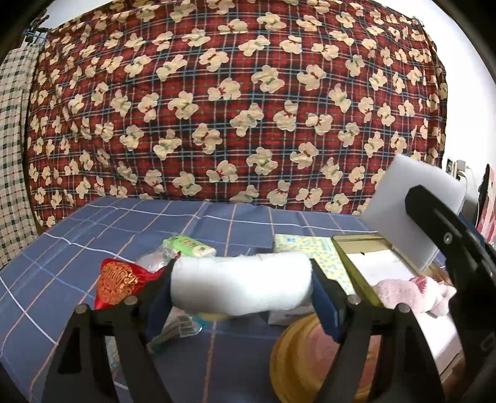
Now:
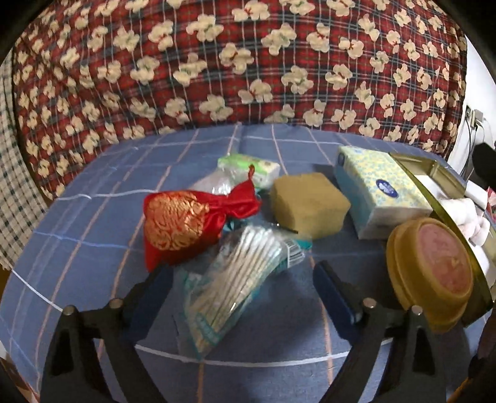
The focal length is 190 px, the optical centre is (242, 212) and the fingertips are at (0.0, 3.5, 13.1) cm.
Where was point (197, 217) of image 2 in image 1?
[129, 285]
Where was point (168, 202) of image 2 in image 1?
[114, 269]
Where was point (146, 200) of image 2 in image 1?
[103, 263]
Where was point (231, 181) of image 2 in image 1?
[165, 261]
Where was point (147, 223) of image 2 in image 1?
[99, 280]
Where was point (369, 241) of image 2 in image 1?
[277, 327]
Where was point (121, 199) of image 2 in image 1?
[91, 253]
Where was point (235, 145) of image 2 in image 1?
[192, 224]
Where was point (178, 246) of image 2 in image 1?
[114, 302]
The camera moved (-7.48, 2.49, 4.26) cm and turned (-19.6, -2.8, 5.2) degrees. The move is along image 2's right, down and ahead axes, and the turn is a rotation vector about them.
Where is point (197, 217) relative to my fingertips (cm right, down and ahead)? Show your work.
Match in image 1: (129, 285)
Lens distortion: too large to triangulate
Depth by eye ≈ 15.3 cm
Right of the camera = (x - centre x) * depth / focal length = (197 - 242) * 15.3 / 190 = -3.6 cm
Down from the camera = (y - centre y) * depth / focal length = (217 - 212) * 15.3 / 190 = 0.4 cm
Offset = (right, down, depth) - fingertips = (-3.6, 0.4, 15.3) - (0.0, 3.5, 13.1) = (-3.6, -3.1, 2.2) cm
Between the fingers? no
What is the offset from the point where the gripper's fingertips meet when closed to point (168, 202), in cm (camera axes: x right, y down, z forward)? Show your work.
Match in image 1: (114, 269)
Lens distortion: too large to triangulate
Depth by eye ≈ 16.4 cm
Right of the camera ≈ -6.7 cm
Down from the camera ≈ -0.9 cm
Offset = (right, down, depth) - fingertips = (-6.7, -0.9, 16.4) - (0.0, 3.5, 13.1) = (-6.7, -4.4, 3.3) cm
Between the fingers? no
